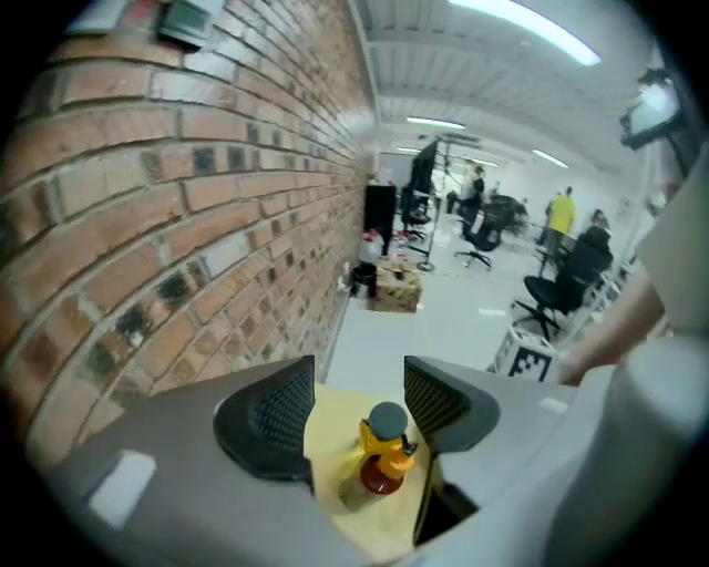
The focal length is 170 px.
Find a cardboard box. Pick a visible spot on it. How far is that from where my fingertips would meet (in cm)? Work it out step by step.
Where the fingertips would meet: pixel (368, 355), depth: about 11.0 cm
Cardboard box: pixel (397, 294), depth: about 145.0 cm
Forward = object depth - fingertip depth = 145.0 - 11.0 = 134.0 cm
Right of the fingertips: about 34.6 cm
Down from the fingertips: about 8.1 cm
Total distance = sqrt(forward^2 + right^2 + down^2) = sqrt(134.0^2 + 34.6^2 + 8.1^2) = 138.6 cm
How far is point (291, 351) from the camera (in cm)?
59.7
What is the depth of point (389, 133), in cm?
330.6
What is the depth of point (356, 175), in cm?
140.5
